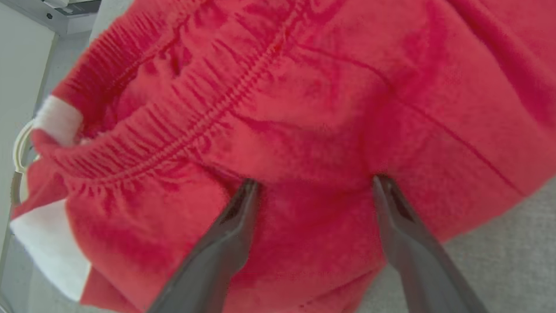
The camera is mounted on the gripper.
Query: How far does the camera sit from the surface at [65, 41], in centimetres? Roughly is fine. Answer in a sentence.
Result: Looking through the camera, the surface at [65, 41] is about 74 centimetres away.
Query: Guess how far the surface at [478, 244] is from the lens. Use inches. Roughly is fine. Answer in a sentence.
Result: The camera sees the surface at [478, 244] at a depth of 3 inches.
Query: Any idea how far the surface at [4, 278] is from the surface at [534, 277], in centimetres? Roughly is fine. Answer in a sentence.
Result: The actual distance between the surface at [4, 278] and the surface at [534, 277] is close to 90 centimetres.
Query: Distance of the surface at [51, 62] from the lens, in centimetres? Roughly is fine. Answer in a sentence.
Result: From where the picture was taken, the surface at [51, 62] is about 72 centimetres away.
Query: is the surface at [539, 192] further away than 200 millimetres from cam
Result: no
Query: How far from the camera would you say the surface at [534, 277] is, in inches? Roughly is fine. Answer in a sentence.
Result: Measured from the camera, the surface at [534, 277] is 3 inches away.
